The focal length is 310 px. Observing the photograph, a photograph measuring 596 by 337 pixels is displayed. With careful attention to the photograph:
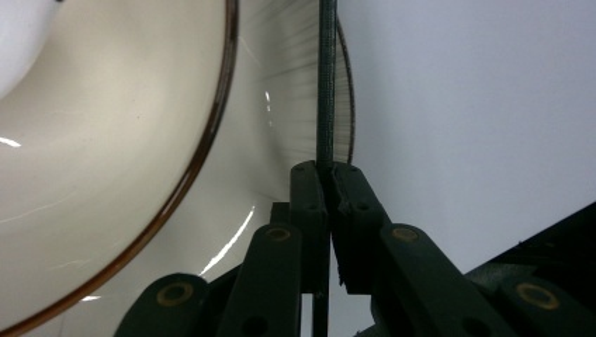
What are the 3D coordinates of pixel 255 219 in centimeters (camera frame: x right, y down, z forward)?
(-1.7, 2.1, 12.6)

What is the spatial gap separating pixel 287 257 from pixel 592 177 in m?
0.238

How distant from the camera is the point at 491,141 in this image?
167 millimetres

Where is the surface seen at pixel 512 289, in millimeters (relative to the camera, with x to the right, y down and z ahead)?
(41, 23, 57)

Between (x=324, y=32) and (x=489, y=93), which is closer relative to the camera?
(x=324, y=32)

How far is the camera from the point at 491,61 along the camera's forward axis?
15.5cm

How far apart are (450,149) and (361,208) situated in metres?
0.106

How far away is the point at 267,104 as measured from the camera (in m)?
0.104

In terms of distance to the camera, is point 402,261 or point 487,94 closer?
point 402,261

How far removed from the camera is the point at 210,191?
120mm

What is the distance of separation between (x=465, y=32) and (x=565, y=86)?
0.079m

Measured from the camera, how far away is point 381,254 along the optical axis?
0.230ft

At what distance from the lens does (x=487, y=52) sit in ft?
0.503

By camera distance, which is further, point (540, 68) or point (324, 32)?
point (540, 68)

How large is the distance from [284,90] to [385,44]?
6.2cm

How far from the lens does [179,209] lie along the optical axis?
0.102 metres

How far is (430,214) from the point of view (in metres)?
0.165

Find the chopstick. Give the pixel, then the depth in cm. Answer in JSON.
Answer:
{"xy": [325, 84], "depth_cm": 8.5}
